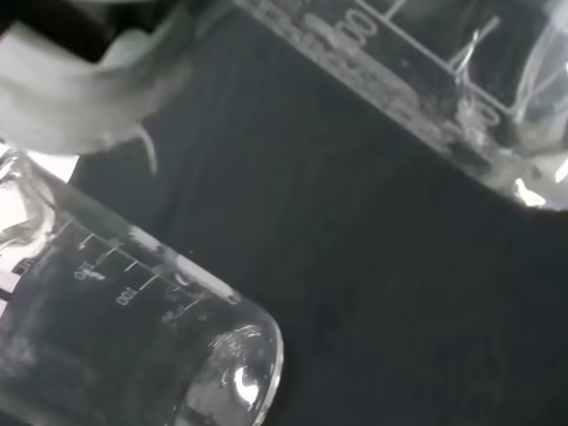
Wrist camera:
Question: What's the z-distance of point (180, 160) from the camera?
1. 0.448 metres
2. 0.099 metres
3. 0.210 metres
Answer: 1. 0.448 metres

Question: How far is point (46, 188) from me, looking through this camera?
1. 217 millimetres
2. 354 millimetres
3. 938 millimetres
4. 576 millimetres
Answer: 1. 217 millimetres

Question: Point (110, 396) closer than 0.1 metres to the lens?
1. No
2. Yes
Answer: 1. No

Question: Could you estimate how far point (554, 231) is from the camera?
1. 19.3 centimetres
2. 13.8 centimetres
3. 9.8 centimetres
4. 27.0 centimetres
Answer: 1. 19.3 centimetres

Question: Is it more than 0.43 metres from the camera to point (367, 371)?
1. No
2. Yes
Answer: 1. No

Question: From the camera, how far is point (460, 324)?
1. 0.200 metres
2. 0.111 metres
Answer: 1. 0.200 metres

